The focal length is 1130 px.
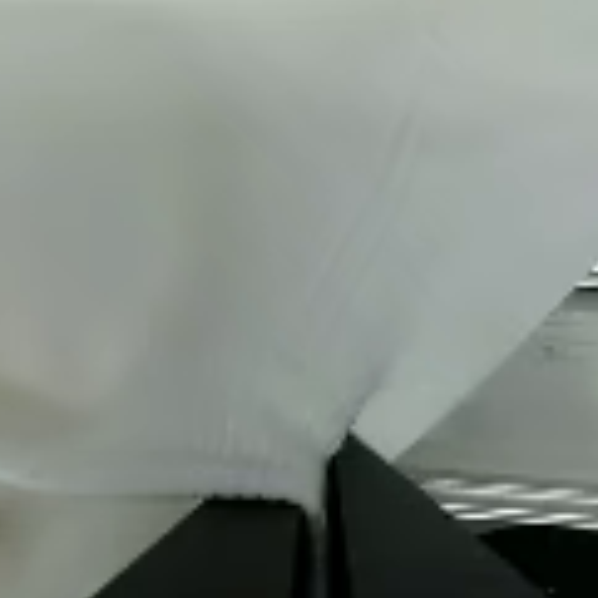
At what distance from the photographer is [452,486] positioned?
0.438 meters

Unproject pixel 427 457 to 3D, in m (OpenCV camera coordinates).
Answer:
(0.050, 0.061, 0.436)

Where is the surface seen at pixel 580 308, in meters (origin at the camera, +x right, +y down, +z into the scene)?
(0.100, 0.004, 0.401)

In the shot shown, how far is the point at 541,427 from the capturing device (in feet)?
1.396

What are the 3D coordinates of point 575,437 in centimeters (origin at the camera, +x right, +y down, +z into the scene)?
(10.5, 5.3, 42.6)

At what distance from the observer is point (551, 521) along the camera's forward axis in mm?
439

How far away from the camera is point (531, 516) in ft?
1.441

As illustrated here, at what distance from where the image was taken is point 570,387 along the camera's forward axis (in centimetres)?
41.7

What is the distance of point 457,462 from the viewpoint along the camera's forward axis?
0.436 meters

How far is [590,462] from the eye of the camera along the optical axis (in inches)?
16.95

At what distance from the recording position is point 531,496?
437mm

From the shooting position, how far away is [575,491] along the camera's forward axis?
435 mm
